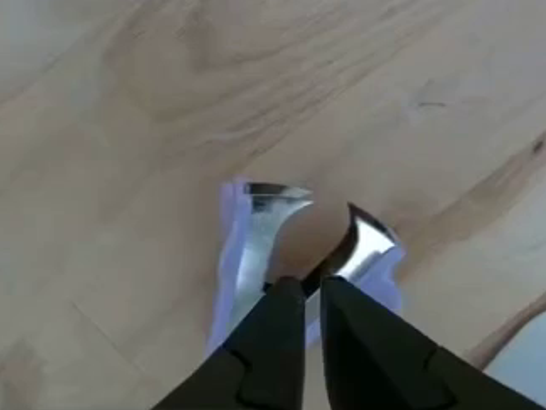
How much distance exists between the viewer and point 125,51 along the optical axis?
4.61 inches

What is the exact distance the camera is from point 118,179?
125mm

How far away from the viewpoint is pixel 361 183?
0.459 feet

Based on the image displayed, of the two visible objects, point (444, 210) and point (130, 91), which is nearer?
point (130, 91)

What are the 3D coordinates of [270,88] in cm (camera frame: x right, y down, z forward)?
(-0.1, -2.7, 12.7)

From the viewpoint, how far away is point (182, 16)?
0.387 feet

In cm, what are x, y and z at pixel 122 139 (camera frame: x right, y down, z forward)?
(-3.4, -1.5, 12.2)

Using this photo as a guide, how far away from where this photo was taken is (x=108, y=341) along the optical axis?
5.32 inches

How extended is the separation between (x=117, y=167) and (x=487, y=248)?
4.06 inches

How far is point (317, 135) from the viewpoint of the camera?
13.3 cm

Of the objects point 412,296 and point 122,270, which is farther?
point 412,296

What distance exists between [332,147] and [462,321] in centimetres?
6.7

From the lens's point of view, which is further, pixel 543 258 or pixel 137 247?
pixel 543 258

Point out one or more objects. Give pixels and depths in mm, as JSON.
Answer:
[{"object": "small pale-purple staple remover", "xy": [263, 252], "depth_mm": 124}]

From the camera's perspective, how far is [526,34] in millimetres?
139

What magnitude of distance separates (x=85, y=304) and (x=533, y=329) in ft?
0.424

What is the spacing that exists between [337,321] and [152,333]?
0.065 meters

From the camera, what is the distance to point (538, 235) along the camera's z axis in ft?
0.518
